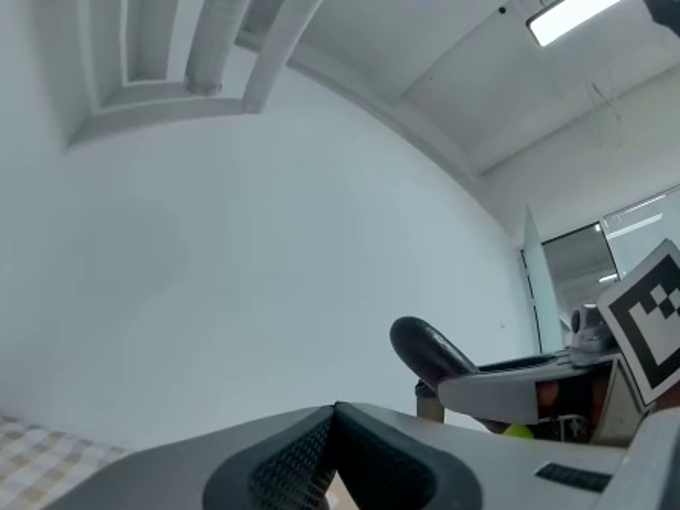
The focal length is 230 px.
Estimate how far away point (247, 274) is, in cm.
57.6
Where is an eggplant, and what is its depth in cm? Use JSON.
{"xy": [426, 349], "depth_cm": 19.1}
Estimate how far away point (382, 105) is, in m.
1.455
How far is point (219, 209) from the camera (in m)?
0.566
